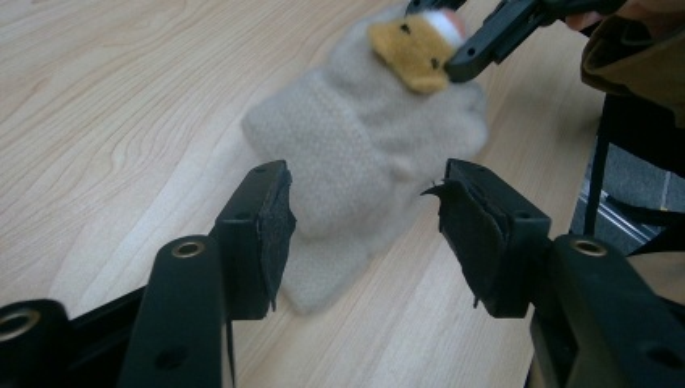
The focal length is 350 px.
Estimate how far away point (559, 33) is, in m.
0.395
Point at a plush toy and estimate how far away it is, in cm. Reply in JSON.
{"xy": [417, 41], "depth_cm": 13.7}
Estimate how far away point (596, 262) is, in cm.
6.6
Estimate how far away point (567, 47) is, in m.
0.384
